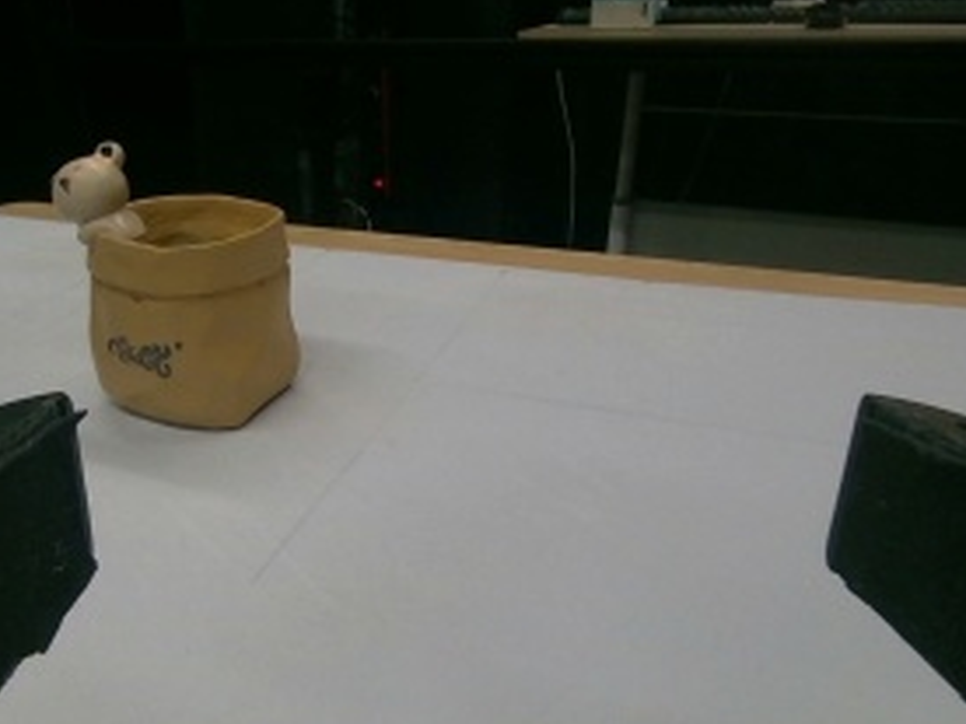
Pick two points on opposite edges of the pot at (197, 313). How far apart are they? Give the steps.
True size ≈ 7.5 cm
Edge pixels: (94, 293), (289, 275)
Size in the image = √((289 - 94)² + (293 - 275)²) = 196 px
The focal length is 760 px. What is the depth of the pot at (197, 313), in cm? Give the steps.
Depth = focal length · true size / size in the image = 760 · 7.5 / 196 = 29.1 cm
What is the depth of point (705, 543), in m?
0.23
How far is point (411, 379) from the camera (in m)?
0.34
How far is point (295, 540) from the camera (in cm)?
24.5
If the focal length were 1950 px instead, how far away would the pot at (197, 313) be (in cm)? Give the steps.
Depth = focal length · true size / size in the image = 1950 · 7.5 / 196 = 74.6 cm
